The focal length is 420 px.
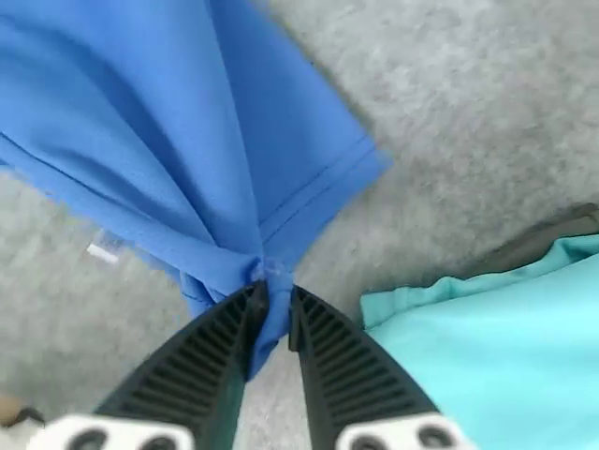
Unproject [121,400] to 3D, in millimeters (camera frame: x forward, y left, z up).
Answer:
(79, 35, -33)

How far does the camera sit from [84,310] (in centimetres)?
23.0

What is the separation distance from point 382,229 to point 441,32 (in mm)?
103

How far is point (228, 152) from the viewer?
0.16m

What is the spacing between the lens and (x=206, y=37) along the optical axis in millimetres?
156

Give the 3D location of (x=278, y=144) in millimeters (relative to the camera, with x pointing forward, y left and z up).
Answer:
(201, 15, 38)

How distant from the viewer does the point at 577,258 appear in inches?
9.10

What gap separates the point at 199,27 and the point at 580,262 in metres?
0.21

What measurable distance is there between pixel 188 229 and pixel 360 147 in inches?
3.70

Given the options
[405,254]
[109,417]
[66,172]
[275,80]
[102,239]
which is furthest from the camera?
[405,254]

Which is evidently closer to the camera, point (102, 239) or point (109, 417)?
point (109, 417)

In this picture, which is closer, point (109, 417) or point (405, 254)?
point (109, 417)

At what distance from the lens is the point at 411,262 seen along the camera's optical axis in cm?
24.6

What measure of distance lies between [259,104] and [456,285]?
0.453 ft

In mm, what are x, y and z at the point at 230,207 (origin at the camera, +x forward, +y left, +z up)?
(168, 31, 7)

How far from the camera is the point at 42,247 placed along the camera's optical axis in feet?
0.71

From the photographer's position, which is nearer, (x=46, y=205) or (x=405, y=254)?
(x=46, y=205)

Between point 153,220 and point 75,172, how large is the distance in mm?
34

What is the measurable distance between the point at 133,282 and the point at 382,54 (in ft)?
0.57

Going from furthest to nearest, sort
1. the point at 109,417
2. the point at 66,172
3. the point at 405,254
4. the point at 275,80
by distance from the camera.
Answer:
the point at 405,254, the point at 275,80, the point at 66,172, the point at 109,417

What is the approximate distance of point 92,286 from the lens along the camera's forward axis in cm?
22.6

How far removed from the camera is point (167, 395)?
83 mm

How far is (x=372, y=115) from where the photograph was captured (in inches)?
8.46
